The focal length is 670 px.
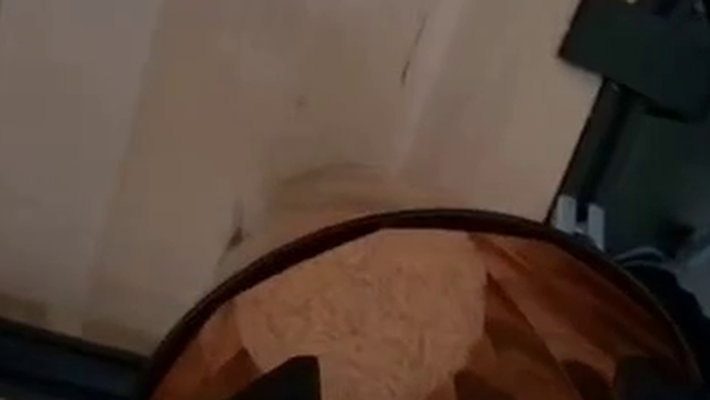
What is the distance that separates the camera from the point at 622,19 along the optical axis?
23.6 centimetres

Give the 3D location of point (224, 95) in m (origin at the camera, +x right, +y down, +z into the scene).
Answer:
(-0.044, -0.035, 0.238)

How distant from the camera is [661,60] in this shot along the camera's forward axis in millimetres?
240

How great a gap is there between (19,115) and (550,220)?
0.629ft

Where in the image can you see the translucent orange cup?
[392,370]

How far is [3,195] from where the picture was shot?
24.1 centimetres

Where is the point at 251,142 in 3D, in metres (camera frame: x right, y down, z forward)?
(-0.036, -0.020, 0.242)

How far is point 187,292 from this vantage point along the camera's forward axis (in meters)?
0.252

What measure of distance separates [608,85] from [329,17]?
10.4cm

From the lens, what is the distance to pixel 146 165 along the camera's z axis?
0.241m

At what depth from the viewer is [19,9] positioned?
0.229 meters

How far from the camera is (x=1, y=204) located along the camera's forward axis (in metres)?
0.241

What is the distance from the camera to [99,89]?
0.235m

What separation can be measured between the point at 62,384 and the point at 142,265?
50 mm

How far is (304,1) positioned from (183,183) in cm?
7.6
